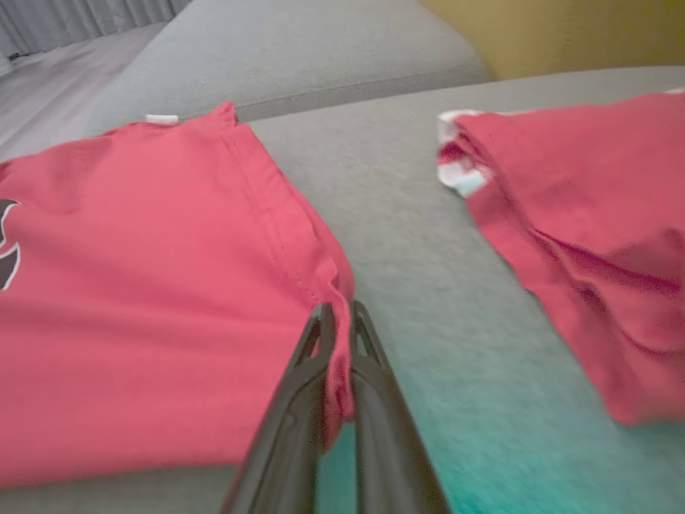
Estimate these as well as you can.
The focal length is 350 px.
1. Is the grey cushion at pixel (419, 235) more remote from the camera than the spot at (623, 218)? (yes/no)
Yes
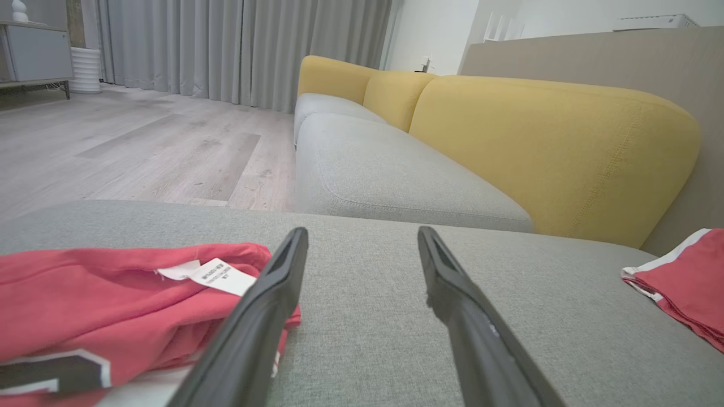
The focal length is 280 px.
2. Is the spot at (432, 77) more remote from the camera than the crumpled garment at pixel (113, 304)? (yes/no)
Yes
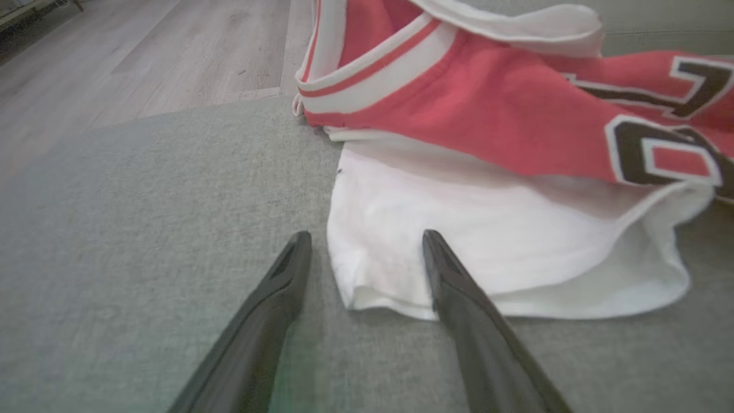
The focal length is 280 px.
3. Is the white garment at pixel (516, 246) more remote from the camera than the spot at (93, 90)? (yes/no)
No
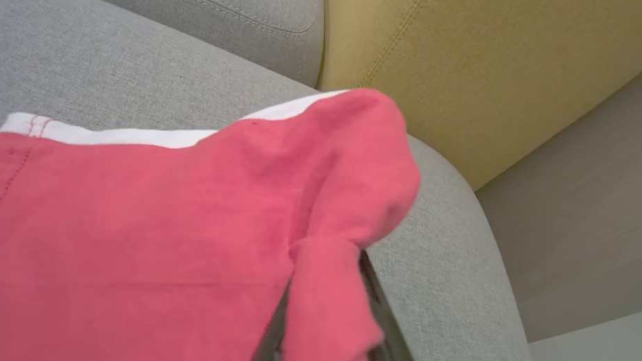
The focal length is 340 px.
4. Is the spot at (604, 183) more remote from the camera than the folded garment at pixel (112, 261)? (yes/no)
Yes
